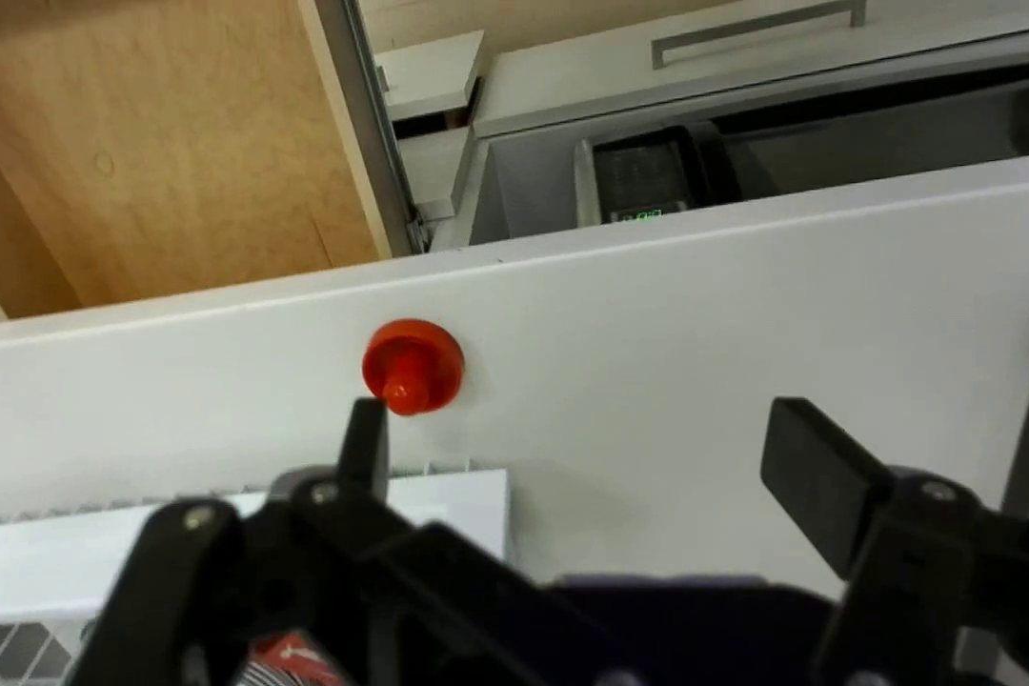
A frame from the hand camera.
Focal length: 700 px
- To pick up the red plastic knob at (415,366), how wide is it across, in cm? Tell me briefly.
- Close to 7.5 cm.
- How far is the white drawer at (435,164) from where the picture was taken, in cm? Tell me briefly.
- Depth: 80.1 cm.
